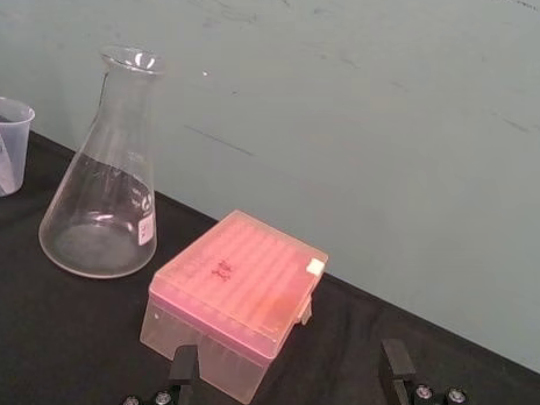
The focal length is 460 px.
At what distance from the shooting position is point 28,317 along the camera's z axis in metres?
0.279

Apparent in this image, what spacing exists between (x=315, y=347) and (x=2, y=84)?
0.772 meters

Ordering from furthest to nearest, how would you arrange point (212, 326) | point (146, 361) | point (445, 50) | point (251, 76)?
1. point (251, 76)
2. point (445, 50)
3. point (146, 361)
4. point (212, 326)

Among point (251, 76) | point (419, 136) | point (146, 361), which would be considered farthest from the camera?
point (251, 76)

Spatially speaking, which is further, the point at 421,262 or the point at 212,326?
the point at 421,262

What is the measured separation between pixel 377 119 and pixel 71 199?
43.1cm

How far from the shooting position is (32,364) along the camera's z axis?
25.3 cm

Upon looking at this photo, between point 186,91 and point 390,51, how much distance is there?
30.5 cm

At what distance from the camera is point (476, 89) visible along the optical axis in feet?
1.862

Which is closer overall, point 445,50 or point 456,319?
point 445,50

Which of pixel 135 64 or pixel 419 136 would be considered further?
pixel 419 136

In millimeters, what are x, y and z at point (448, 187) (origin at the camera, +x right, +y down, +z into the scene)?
(240, -20, 618)

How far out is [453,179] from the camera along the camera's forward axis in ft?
2.010

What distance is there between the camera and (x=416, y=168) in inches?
24.56

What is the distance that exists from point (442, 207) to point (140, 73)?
480 mm

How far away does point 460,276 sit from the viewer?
2.140ft

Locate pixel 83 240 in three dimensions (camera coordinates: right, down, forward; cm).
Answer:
(-13.0, 2.6, 31.6)

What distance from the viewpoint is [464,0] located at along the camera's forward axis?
0.541 metres

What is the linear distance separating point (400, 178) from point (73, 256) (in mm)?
455

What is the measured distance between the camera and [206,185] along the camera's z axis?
74.5cm

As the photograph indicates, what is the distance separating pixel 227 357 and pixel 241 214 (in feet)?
0.407

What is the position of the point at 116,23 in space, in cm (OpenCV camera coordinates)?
(-23.7, -27.7, 70.0)

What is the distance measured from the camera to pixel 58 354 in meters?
0.264
